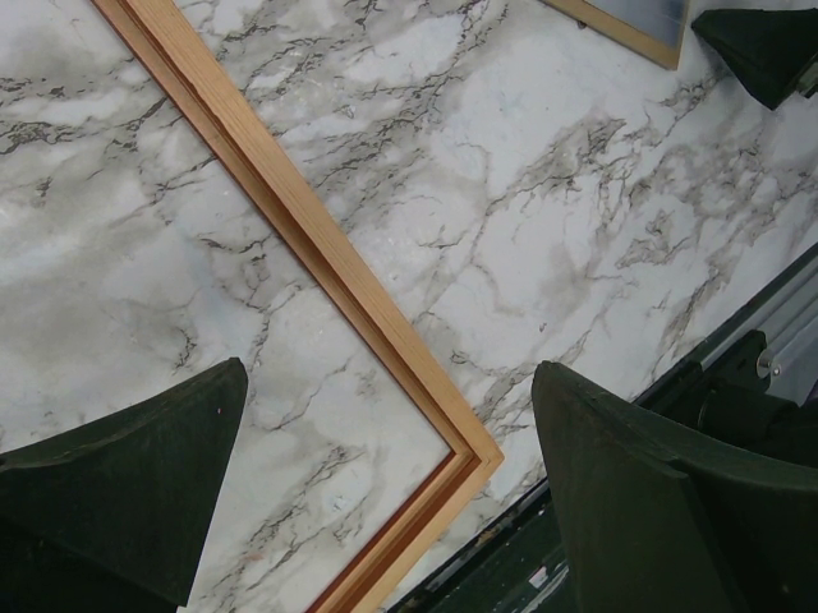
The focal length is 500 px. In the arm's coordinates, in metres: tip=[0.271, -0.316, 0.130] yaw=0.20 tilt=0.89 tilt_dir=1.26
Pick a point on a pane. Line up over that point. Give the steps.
Pane: pixel (146, 275)
Spot straight below the gripper: (280, 325)
Offset right in the image ≈ -0.057 m
Offset up in the image ≈ 0.026 m
Image right, in the arm's axes = (cos(yaw), sin(yaw)) = (cos(0.20), sin(0.20)) = (0.980, 0.199)
Image up, in the arm's axes = (-sin(yaw), cos(yaw)) = (-0.199, 0.980)
Move = offset right × image right + offset up × image up = -0.057 × (0.980, 0.199) + 0.026 × (-0.199, 0.980) = (-0.061, 0.014) m
Target = tip + move = (0.271, -0.316) + (-0.061, 0.014) = (0.210, -0.302) m
Distance to move = √((-0.061)² + 0.014²) = 0.063 m
Lined up before the move (within 0.02 m)? 0.063 ≥ 0.02, so no
